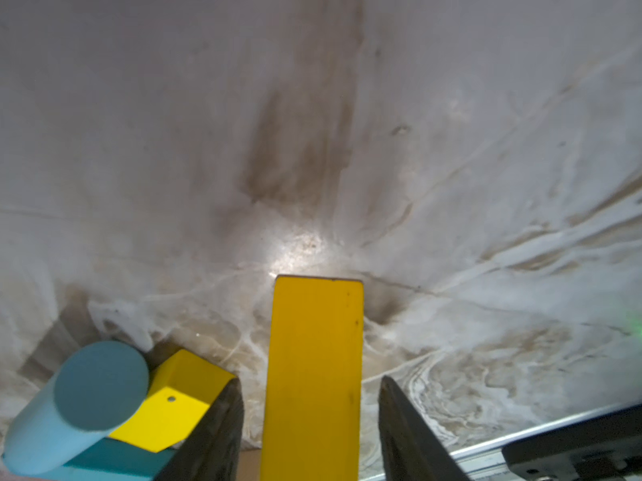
Input: How far back from the lens is the spot at [352, 261]?
Output: 84 millimeters.
Input: Tell me the distance between the spot at [553, 130] and the spot at [95, 423].
Output: 153 millimeters.
Input: Relative to the camera, is the spot at [553, 130] nearer than the spot at [543, 392]? (Y/N)
Output: Y.
Input: From the camera, how far is the spot at [491, 188]?
Output: 71 millimeters.
Input: What's the camera depth reading for the spot at [95, 423]?
Output: 87 millimeters.
Input: If you stretched a string from the spot at [181, 378] straight to the spot at [362, 288], how long would it be?
Output: 76 millimeters.
Input: How far are the spot at [491, 188] and the spot at [352, 261] from each other?
Output: 41 millimeters.
